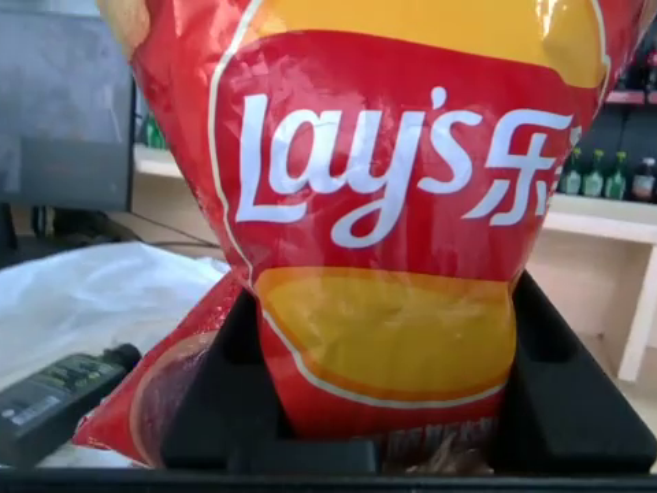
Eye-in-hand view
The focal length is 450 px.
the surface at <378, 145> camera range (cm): 6.1
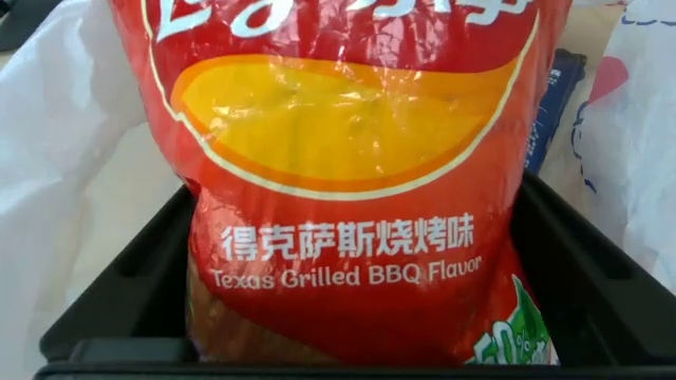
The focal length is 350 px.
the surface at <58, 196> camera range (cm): 11.7
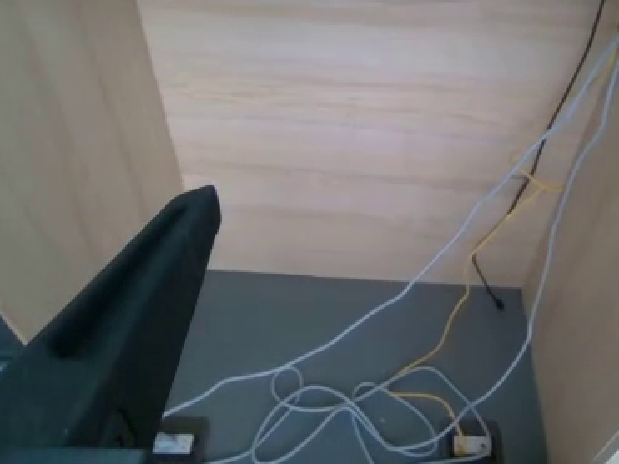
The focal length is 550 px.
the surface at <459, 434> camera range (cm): 101.3
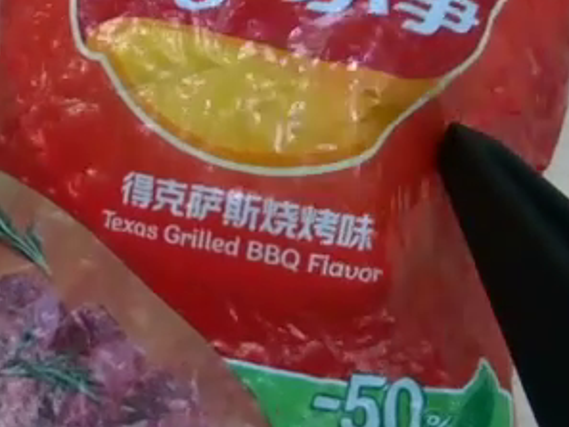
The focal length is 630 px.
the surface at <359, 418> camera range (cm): 11.6
